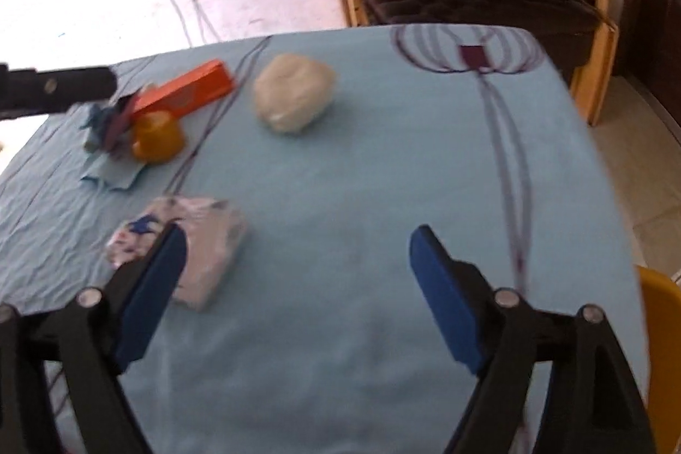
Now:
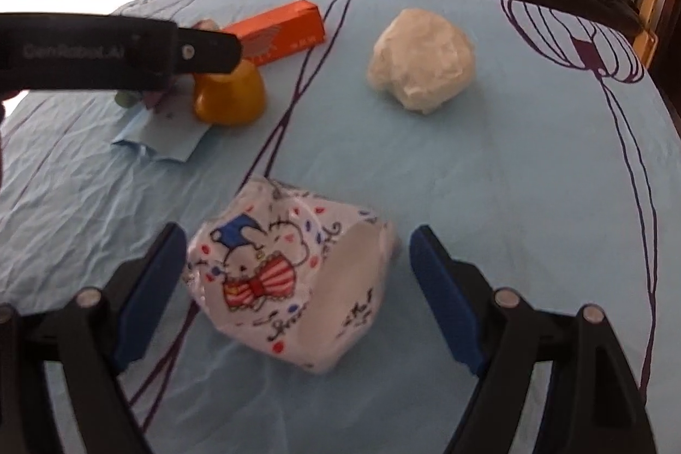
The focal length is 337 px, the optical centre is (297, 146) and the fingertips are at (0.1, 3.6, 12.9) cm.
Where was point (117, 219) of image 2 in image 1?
[81, 230]
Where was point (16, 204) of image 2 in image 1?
[13, 230]
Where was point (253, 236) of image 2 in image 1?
[155, 227]
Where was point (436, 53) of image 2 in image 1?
[291, 86]
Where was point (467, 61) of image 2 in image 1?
[320, 87]
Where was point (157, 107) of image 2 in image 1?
[112, 152]
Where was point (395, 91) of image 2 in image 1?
[267, 120]
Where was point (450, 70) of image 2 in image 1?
[302, 97]
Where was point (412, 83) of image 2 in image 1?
[275, 111]
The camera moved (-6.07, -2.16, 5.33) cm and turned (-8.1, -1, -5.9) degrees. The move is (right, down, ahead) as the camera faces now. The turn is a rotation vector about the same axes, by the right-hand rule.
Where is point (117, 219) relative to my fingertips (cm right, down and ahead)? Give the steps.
Match in image 1: (81, 230)
Lens distortion: too large to triangulate
Depth by eye ≈ 15.1 cm
Right of the camera ≈ -9.2 cm
Down from the camera ≈ 3.7 cm
From the fingertips = (right, down, depth) − fingertips = (-9.2, 3.7, 15.1) − (0.1, 3.6, 12.9) = (-9.3, 0.1, 2.2) cm
Would closing now pinch that exact spot? no
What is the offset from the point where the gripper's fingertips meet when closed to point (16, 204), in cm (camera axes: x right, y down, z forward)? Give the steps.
Match in image 1: (13, 230)
Lens distortion: too large to triangulate
Depth by eye ≈ 17.0 cm
Right of the camera ≈ -19.6 cm
Down from the camera ≈ 4.1 cm
From the fingertips = (right, down, depth) − fingertips = (-19.6, 4.1, 17.0) − (0.1, 3.6, 12.9) = (-19.7, 0.5, 4.1) cm
Would closing now pinch that exact spot? no
